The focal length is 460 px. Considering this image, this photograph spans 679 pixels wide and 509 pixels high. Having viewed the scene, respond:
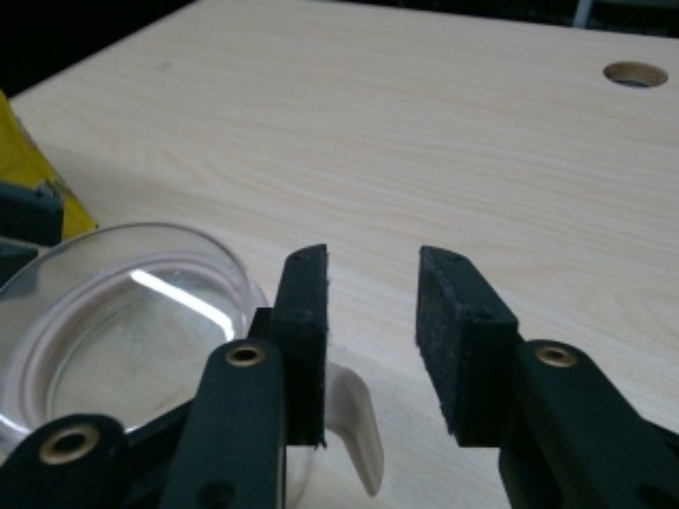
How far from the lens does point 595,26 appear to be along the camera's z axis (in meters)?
1.53

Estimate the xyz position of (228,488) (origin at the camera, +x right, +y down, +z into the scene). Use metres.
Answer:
(-0.011, 0.024, 0.046)

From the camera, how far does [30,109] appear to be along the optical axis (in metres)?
0.46

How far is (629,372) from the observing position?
0.22 metres

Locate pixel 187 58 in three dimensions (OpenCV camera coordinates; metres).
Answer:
(-0.167, -0.217, 0.504)

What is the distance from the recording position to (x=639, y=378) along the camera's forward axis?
214mm

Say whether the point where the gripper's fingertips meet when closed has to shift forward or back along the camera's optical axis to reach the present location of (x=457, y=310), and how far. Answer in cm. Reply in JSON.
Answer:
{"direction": "back", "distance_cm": 3.5}

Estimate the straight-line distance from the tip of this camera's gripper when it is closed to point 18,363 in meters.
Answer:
0.11

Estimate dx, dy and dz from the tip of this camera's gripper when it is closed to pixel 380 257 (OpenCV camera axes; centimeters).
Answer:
(1.7, -0.5, 16.6)

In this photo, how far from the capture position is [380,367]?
228mm

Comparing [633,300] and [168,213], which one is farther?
[168,213]

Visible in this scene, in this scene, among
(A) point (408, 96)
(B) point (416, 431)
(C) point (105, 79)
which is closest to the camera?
(B) point (416, 431)

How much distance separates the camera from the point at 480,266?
26.7cm

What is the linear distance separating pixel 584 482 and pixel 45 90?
588 mm

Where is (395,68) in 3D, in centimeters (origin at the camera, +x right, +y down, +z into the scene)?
(5.4, -18.0, 44.5)

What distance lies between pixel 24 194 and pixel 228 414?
0.19m

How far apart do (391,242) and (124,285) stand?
0.17m

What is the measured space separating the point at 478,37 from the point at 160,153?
1.117 feet

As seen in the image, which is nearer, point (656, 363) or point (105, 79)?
point (656, 363)

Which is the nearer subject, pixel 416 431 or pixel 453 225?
pixel 416 431

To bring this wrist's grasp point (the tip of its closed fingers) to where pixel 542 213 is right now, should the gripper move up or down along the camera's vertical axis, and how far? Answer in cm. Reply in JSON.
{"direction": "up", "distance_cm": 3.3}

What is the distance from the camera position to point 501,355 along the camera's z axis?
0.246 feet

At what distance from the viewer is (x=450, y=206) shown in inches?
11.98

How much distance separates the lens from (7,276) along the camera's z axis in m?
0.16

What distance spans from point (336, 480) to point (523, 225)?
18.6 cm

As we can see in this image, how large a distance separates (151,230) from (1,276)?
2.16 inches

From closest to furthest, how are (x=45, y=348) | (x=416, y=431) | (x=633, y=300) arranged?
(x=45, y=348) < (x=416, y=431) < (x=633, y=300)
